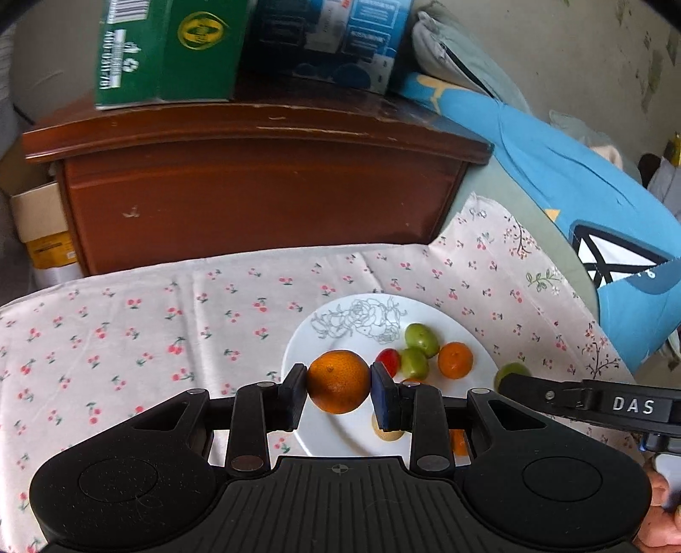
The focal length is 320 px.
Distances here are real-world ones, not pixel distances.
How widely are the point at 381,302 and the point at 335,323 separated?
2.28 inches

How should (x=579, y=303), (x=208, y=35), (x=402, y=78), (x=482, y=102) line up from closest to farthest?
(x=208, y=35)
(x=579, y=303)
(x=482, y=102)
(x=402, y=78)

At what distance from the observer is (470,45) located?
0.33 meters

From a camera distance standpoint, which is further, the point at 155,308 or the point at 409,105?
the point at 409,105

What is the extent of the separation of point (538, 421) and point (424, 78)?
0.55 m

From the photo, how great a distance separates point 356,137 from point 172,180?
0.554 ft

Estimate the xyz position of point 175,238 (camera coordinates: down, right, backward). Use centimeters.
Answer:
(-5.4, -16.2, -27.9)

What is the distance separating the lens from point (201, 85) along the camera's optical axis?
0.593 feet

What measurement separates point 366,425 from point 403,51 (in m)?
0.55

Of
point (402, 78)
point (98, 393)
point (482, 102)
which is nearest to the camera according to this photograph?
point (98, 393)

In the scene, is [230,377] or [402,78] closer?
[230,377]

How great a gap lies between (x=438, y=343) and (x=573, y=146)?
0.26m

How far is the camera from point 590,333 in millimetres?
253

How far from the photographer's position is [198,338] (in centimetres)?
24.8

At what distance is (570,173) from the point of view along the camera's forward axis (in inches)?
10.02

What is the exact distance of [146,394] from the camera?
0.20 metres

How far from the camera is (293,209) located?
0.32 m

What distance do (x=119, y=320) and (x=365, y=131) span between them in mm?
283

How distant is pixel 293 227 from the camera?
0.33 metres

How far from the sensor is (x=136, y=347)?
0.735 feet

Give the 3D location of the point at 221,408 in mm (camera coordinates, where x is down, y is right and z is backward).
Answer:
(36, -38, -92)

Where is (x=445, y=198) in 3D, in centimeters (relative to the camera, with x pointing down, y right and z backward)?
(-12.7, 13.9, -39.3)

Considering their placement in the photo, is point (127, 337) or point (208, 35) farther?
point (127, 337)
